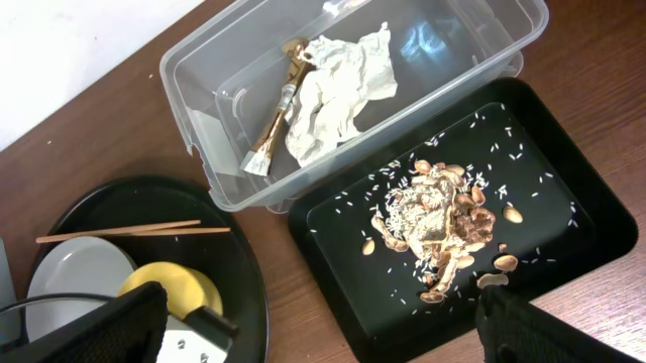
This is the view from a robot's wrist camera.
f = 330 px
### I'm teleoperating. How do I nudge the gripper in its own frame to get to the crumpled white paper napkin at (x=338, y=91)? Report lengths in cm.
1.8 to the right, 1.3 up, 28.9 forward

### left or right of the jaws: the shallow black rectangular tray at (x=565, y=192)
right

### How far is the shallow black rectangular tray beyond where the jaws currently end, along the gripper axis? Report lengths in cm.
21.5

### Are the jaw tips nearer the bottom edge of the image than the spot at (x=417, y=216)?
yes

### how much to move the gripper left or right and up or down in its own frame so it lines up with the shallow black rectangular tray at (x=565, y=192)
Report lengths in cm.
24.0 to the right, 7.1 down

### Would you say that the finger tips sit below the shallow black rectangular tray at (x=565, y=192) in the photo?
yes

